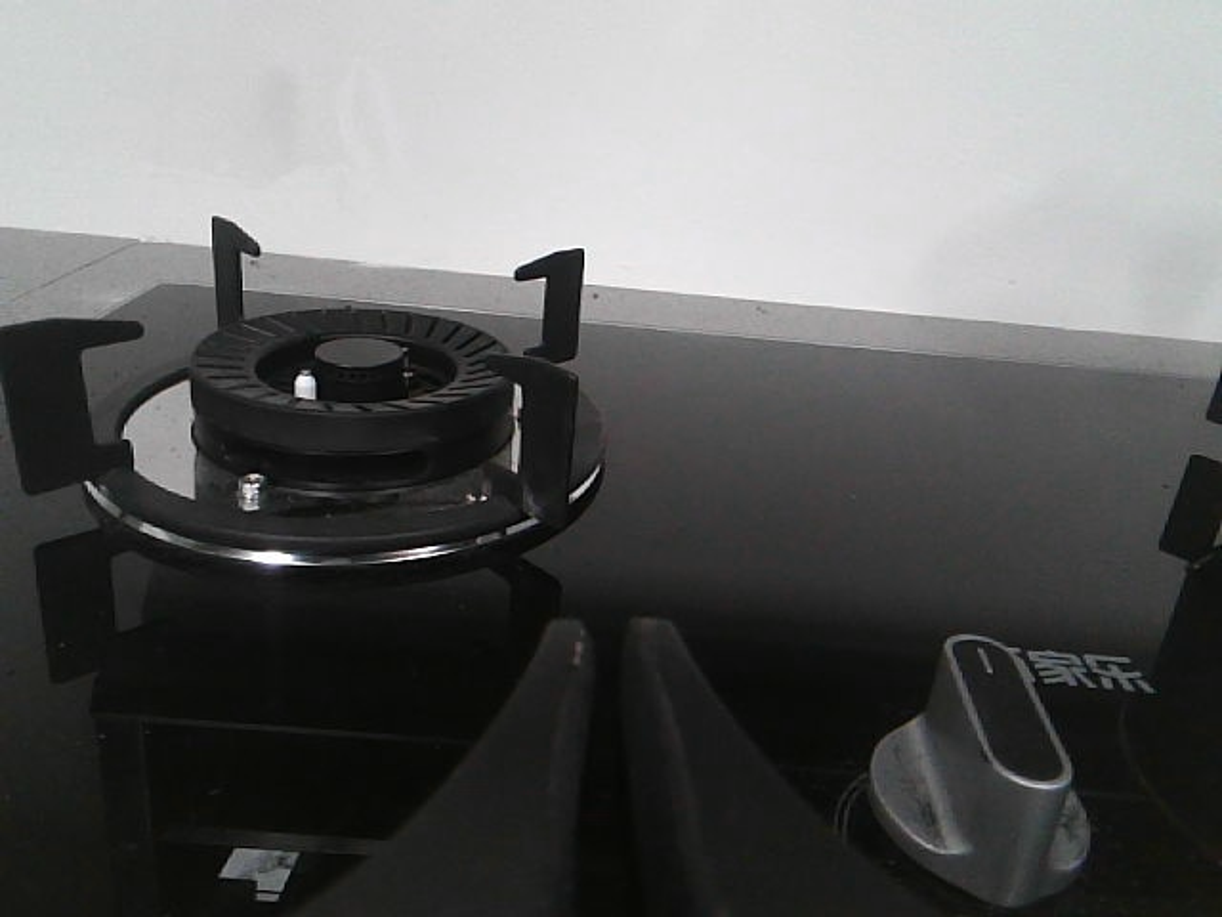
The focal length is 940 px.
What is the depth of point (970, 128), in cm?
55.2
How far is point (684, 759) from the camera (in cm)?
7.5
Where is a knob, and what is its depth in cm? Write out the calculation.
Pixel: (974, 793)
Edges: (933, 873), (1044, 708)
Apparent size = sqrt((1044 - 933)^2 + (873 - 708)^2) = 199 px
Actual size: about 3.8 cm
Distance from the camera = focal length * actual size / apparent size = 940 * 3.8 / 199 = 17.9 cm
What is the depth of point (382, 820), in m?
0.191
